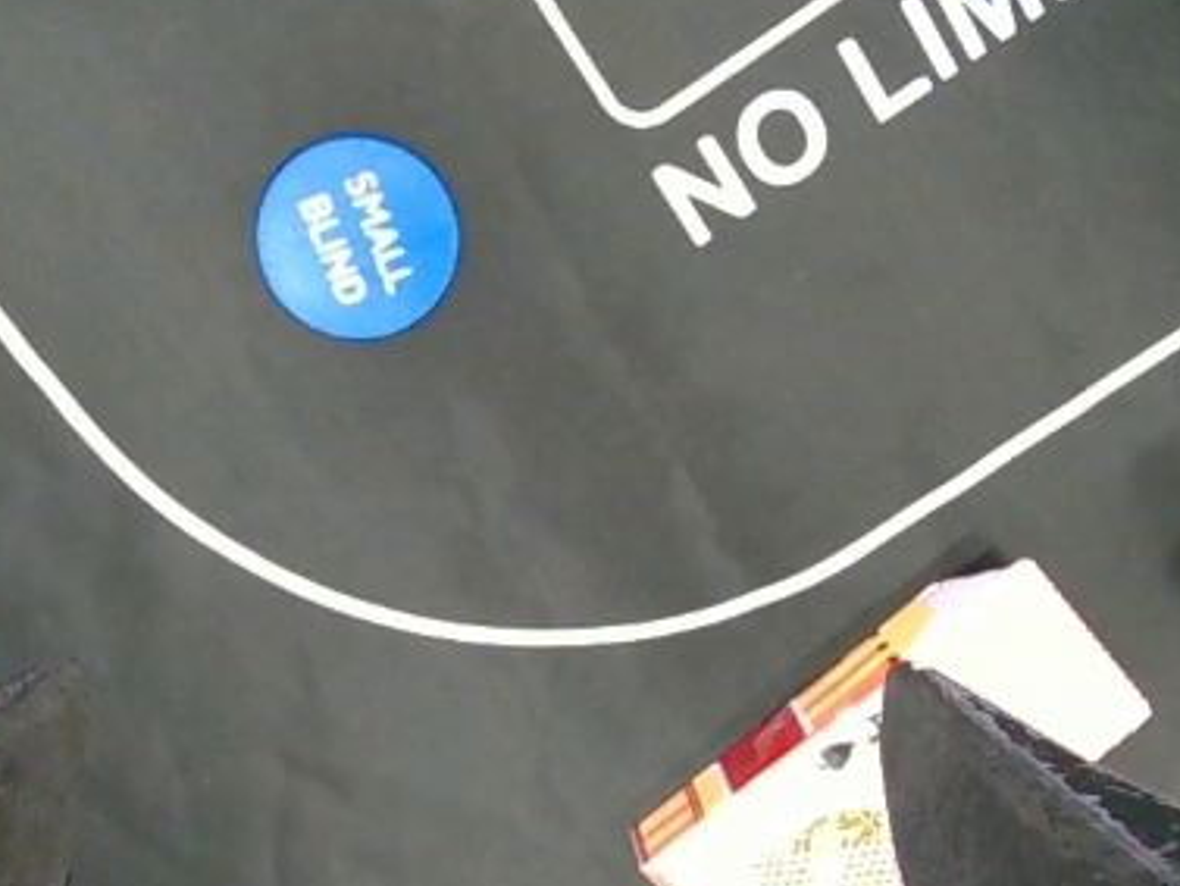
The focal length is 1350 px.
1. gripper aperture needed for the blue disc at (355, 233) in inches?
about 2.0 in
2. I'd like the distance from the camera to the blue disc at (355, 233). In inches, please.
about 12.8 in
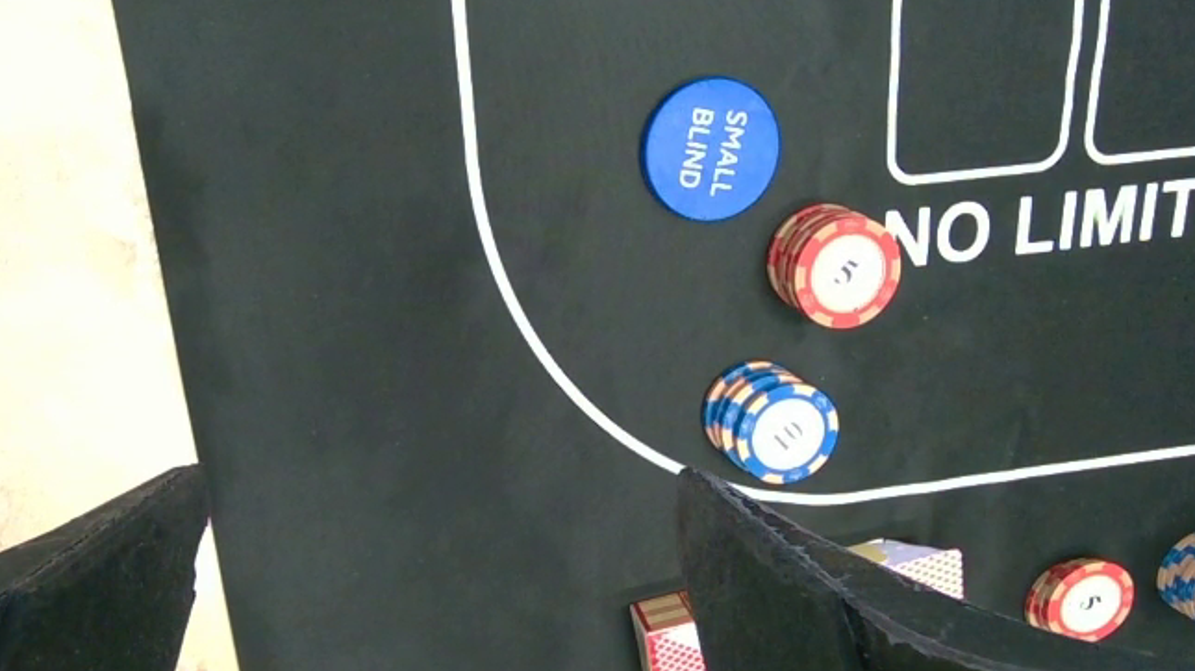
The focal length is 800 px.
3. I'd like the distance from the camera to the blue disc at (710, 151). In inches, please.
about 10.9 in
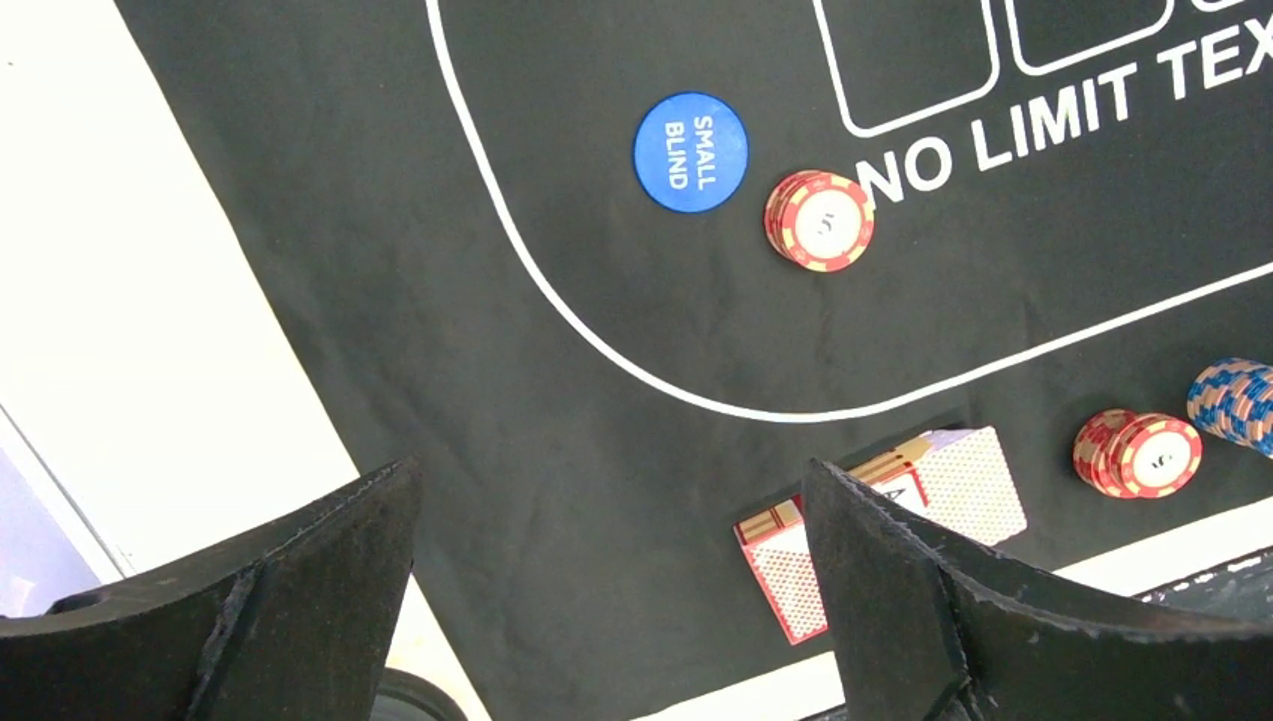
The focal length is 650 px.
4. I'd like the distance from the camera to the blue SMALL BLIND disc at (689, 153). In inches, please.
about 10.7 in
